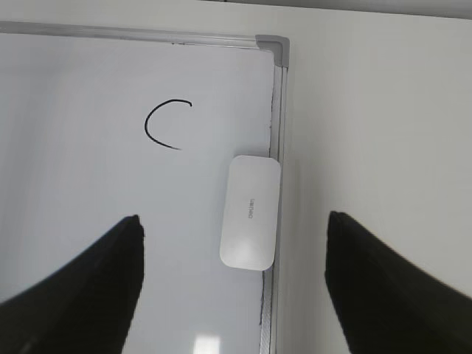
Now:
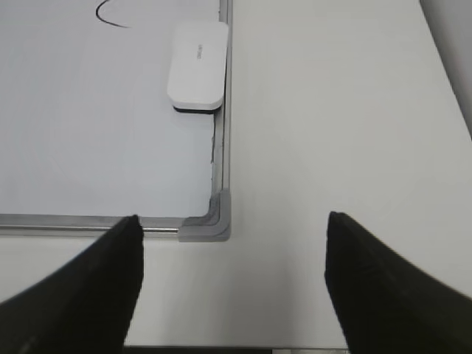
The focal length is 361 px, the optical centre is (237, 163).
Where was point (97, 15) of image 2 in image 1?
[146, 131]
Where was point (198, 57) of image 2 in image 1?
[250, 217]
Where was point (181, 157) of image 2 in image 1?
[232, 321]
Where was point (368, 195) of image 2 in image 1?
out of view
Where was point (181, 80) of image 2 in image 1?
[232, 243]
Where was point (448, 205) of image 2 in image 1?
out of view
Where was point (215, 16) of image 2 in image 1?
[266, 135]
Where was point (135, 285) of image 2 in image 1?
on the gripper
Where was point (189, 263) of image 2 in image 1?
out of view
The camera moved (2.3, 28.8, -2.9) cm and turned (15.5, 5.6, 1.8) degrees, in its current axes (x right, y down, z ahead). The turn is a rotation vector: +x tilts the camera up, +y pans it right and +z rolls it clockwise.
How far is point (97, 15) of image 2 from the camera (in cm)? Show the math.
Same point in image 1: (146, 131)
Lens distortion: small
Without the rotation = (146, 131) rotated by (-15.5, -5.6, -1.8) degrees = (106, 234)
Disparity in y = 234 - 15 = 219 px
Pixels from centre = 234 - 163 = 71 px
Depth = (focal length × move down - pixels from centre × move ahead) / disparity = (361 × 28.8 - 71 × (-2.9)) / 219 = (10396.8 - (-205.9)) / 219 = 10602.7 / 219 = 48.4 cm
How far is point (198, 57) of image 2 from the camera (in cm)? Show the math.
Same point in image 1: (250, 217)
Lens distortion: small
Without the rotation = (250, 217) rotated by (-15.5, -5.6, -1.8) degrees = (218, 324)
Disparity in y = 324 - 57 = 267 px
Pixels from centre = 324 - 163 = 161 px
Depth = (focal length × move down - pixels from centre × move ahead) / disparity = (361 × 28.8 - 161 × (-2.9)) / 267 = (10396.8 - (-466.9)) / 267 = 10863.7 / 267 = 40.7 cm
